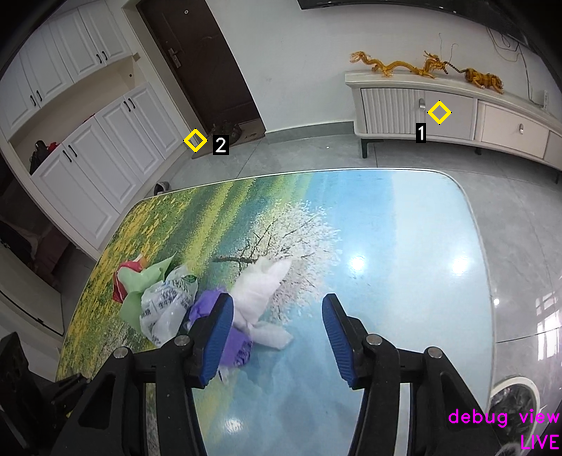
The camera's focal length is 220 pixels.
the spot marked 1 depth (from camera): 60.9 centimetres
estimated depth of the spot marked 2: 197.5 centimetres
